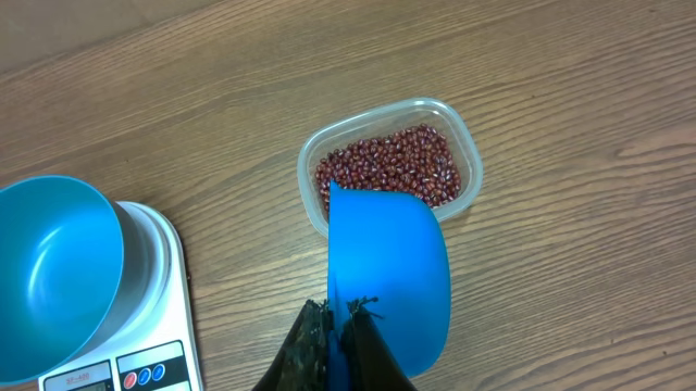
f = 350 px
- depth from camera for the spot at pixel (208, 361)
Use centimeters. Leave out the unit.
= 35.1
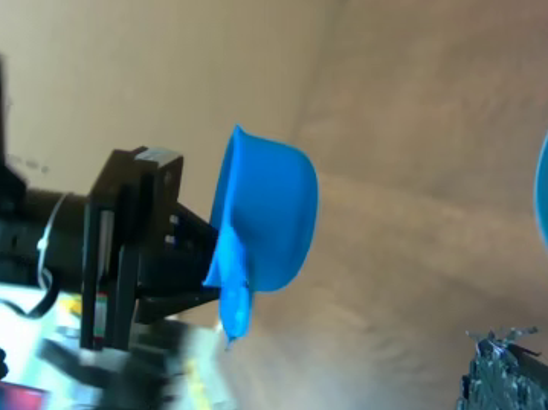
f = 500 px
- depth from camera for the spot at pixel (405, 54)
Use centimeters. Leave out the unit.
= 72.6
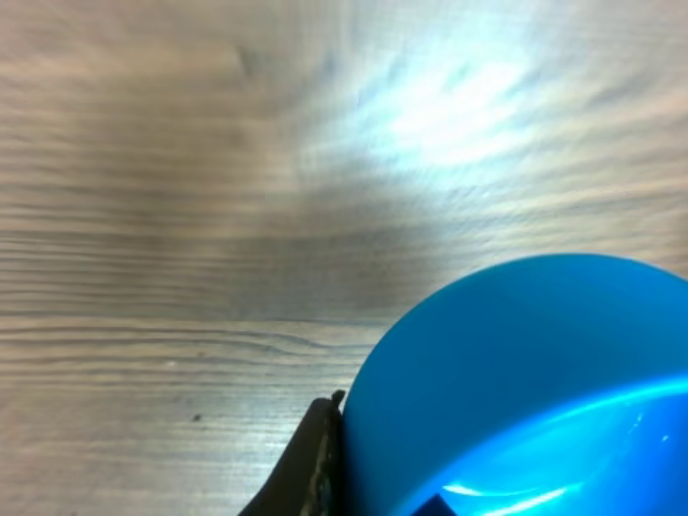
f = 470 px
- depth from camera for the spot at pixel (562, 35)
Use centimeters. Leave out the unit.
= 20.1
